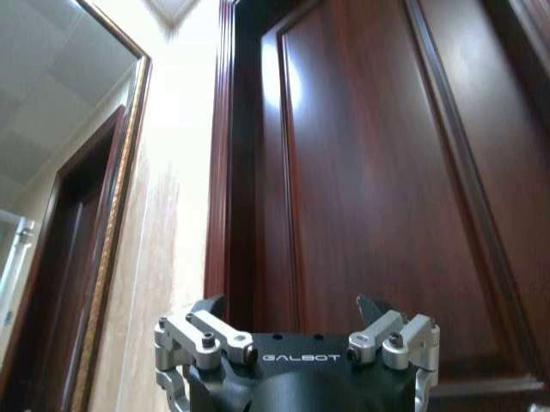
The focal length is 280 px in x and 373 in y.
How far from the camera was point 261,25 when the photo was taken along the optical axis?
1.080 metres

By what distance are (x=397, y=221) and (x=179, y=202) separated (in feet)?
2.255

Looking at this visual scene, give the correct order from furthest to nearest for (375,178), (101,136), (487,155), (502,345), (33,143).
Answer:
(33,143)
(101,136)
(375,178)
(487,155)
(502,345)

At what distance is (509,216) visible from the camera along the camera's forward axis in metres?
0.491

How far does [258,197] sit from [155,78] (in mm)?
762

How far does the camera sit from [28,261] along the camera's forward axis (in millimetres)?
1717

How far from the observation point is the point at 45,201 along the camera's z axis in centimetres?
180.2

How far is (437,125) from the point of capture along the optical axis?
0.608 meters

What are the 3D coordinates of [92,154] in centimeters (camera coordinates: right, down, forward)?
(-108.4, -23.9, 161.5)

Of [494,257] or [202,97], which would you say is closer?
[494,257]

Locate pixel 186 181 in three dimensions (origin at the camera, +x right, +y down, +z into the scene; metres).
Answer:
(-0.314, -0.073, 0.958)

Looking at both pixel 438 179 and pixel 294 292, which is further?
pixel 294 292

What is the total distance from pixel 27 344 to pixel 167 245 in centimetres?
115.8

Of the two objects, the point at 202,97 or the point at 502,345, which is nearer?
the point at 502,345

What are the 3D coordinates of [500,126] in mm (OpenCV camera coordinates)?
(427, -120, 535)

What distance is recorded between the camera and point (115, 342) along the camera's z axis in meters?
0.877

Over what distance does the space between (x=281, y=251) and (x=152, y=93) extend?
86.4 cm

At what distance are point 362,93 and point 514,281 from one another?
0.461 m

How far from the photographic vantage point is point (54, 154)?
194.9 cm

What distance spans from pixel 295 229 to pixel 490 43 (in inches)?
20.82

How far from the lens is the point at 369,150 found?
689 millimetres

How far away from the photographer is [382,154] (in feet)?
2.187

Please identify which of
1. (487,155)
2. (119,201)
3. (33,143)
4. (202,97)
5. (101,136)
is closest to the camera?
(487,155)
